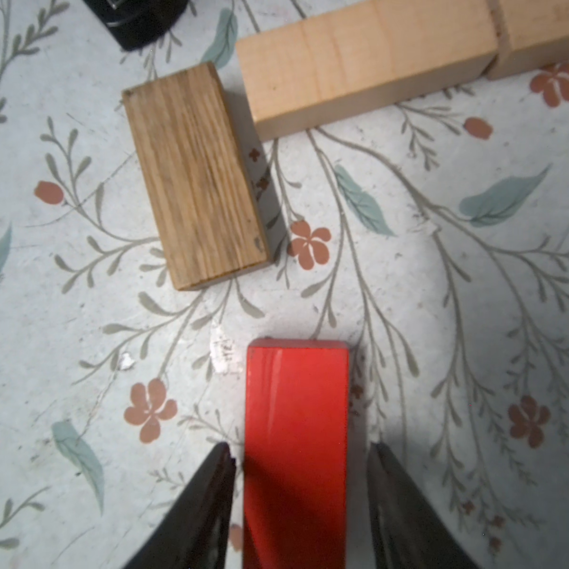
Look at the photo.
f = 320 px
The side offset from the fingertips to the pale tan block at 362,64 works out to 17 millimetres right.
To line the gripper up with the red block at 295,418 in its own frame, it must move 17 millimetres up.
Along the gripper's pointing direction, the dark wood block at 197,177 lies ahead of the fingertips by 36 millimetres.
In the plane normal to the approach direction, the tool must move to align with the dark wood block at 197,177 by 33 millimetres left and 70 millimetres up.
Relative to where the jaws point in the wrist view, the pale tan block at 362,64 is 99 millimetres up.
